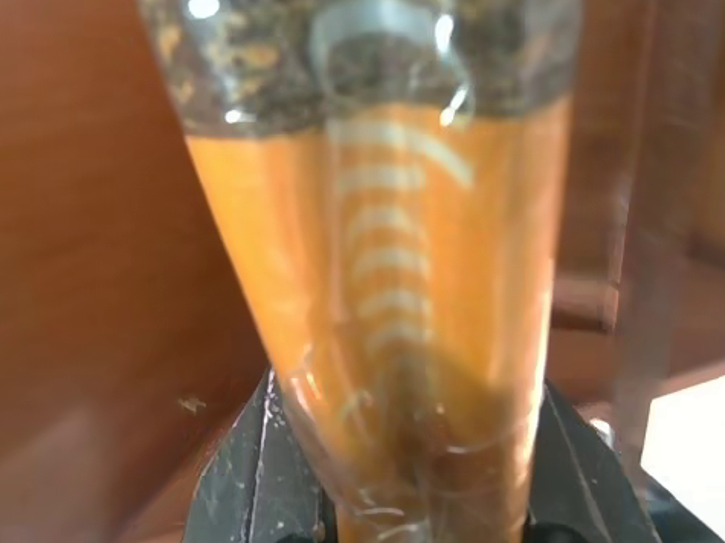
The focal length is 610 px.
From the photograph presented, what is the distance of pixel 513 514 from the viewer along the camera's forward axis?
0.203 feet

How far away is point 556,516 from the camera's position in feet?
0.21

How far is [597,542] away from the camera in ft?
0.20

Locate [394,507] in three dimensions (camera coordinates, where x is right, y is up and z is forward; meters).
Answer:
(0.003, -0.025, 0.062)

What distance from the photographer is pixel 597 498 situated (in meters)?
0.07

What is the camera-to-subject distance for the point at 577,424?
0.248 ft

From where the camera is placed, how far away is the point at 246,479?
0.07 metres

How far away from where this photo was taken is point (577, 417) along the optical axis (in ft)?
0.25

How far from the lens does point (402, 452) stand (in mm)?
61

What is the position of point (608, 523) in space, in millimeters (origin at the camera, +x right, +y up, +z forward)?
(26, -27, 63)

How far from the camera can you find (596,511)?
64mm

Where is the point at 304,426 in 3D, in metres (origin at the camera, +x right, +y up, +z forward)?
(-0.006, -0.016, 0.063)
